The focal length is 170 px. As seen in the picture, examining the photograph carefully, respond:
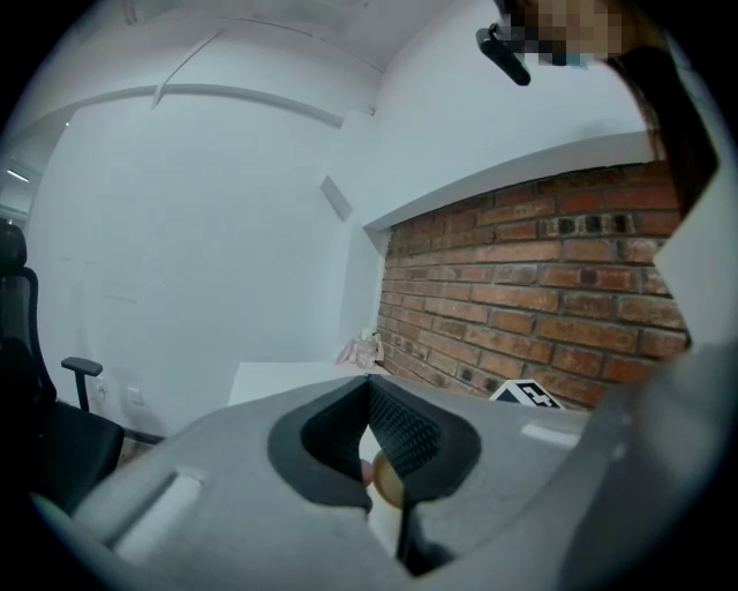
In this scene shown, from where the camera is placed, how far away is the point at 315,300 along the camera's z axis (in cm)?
86.3

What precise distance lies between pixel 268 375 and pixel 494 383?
707 mm

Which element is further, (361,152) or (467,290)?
(361,152)

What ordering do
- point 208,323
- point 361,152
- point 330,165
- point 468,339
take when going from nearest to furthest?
point 468,339
point 208,323
point 330,165
point 361,152

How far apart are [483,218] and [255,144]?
1.087 meters

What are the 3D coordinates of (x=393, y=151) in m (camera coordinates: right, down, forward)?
(0.111, -0.620, 0.642)

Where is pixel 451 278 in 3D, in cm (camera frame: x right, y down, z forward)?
(27.1, -4.4, 53.8)

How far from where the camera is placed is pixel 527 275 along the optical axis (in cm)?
33.6

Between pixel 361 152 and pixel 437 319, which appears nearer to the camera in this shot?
pixel 437 319

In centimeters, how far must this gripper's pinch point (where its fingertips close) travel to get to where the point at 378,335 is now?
65.2

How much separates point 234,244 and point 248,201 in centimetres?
21.5

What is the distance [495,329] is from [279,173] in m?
1.100

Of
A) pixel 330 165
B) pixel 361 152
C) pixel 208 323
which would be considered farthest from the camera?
pixel 361 152

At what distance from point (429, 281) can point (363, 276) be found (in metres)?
0.338

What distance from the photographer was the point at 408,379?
0.627 meters

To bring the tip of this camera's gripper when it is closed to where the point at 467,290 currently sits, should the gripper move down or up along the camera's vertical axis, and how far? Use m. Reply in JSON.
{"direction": "up", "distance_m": 0.059}

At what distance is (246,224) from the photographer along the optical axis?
2.234 ft

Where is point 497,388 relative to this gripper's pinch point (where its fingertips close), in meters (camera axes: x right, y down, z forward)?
(0.322, 0.194, 0.242)

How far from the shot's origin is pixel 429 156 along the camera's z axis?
45.8cm

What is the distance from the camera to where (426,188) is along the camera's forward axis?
469 mm

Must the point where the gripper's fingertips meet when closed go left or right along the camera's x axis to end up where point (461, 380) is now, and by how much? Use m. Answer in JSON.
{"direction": "right", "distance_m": 0.267}

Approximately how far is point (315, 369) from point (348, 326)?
25.4 cm

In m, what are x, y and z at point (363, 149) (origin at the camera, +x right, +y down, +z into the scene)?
(-0.026, -0.785, 0.799)

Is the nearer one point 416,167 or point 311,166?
point 416,167

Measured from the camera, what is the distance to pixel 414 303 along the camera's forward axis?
0.669 metres

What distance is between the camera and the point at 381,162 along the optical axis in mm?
725

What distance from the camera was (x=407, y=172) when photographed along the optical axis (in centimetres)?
54.7
